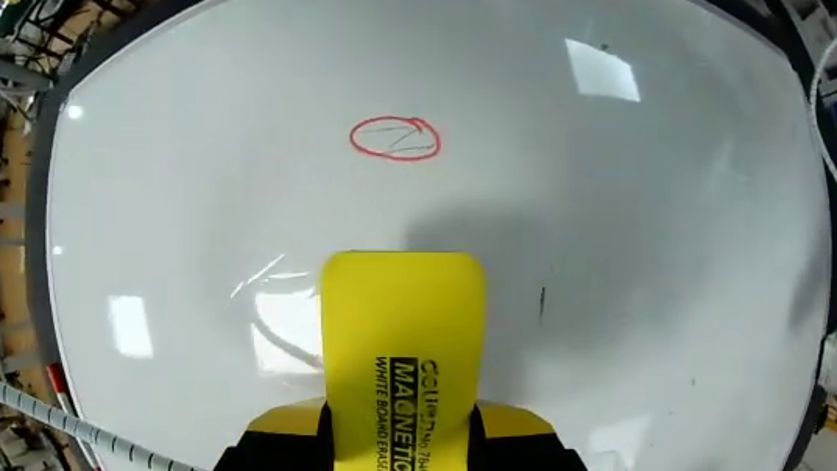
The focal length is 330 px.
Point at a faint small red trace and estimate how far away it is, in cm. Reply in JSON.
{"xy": [395, 138], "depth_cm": 15.6}
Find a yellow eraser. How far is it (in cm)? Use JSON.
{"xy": [404, 312], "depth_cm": 8.8}
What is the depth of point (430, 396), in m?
0.09
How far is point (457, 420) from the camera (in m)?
0.09
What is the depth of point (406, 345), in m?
0.09
